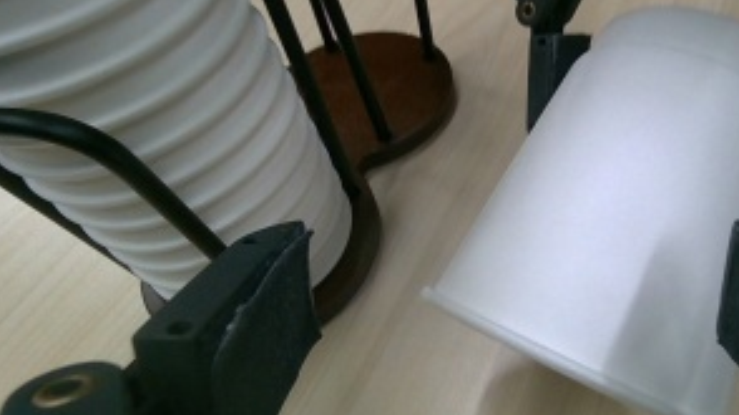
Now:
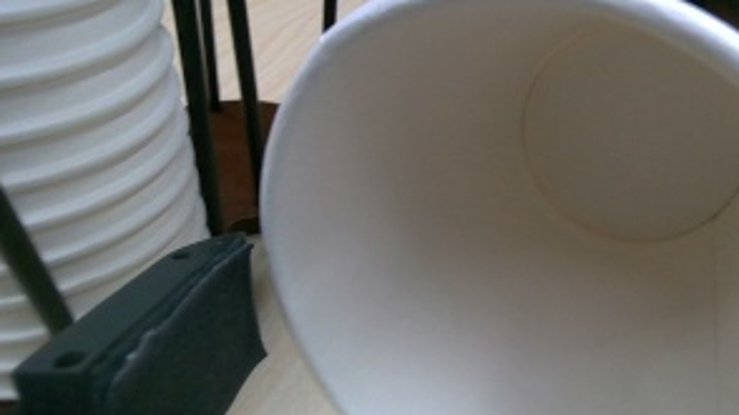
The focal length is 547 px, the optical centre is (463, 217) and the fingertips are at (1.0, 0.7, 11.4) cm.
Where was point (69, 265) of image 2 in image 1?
[211, 209]
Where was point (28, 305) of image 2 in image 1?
[192, 245]
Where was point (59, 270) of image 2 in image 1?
[204, 215]
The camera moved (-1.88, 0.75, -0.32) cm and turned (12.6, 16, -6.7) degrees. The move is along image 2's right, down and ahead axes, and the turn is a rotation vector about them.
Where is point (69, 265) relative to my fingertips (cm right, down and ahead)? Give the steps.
Same point in image 1: (211, 209)
Lens distortion: small
Corrected for the turn = (211, 209) rotated by (-12.6, -16, 6.7) degrees = (-19, 296)
Shift in x = -19 - 69 = -88 px
Pixels from centre = -19 - 463 = -482 px
Depth = (focal length * move right - pixels from centre * move ahead) / shift = (547 * (-1.88) - (-482) * (-0.32)) / (-88) = (-1028.36 - 154.24) / (-88) = -1182.6 / (-88) = 13.4 cm
Right of the camera ~ -9.8 cm
Down from the camera ~ 1.2 cm
Offset = (right, down, depth) - fingertips = (-9.8, 1.2, 13.4) - (1.0, 0.7, 11.4) = (-10.8, 0.5, 2.0) cm
Would closing now pinch that exact spot? no
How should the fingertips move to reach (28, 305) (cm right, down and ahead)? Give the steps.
Same point in image 1: (192, 245)
Lens distortion: small
Corrected for the turn = (192, 245) rotated by (-12.6, -16, 6.7) degrees = (-61, 338)
Shift in x = -61 - 28 = -89 px
Pixels from centre = -61 - 463 = -524 px
Depth = (focal length * move right - pixels from centre * move ahead) / shift = (547 * (-1.88) - (-524) * (-0.32)) / (-89) = (-1028.36 - 167.68) / (-89) = -1196.04 / (-89) = 13.4 cm
Right of the camera = (x - centre x) * depth / focal length = (28 - 463) * 13.4 / 547 = -10.7 cm
Down from the camera = (y - centre y) * depth / focal length = (305 - 217) * 13.4 / 547 = 2.2 cm
Offset = (right, down, depth) - fingertips = (-10.7, 2.2, 13.4) - (1.0, 0.7, 11.4) = (-11.7, 1.5, 2.0) cm
Would closing now pinch that exact spot? no
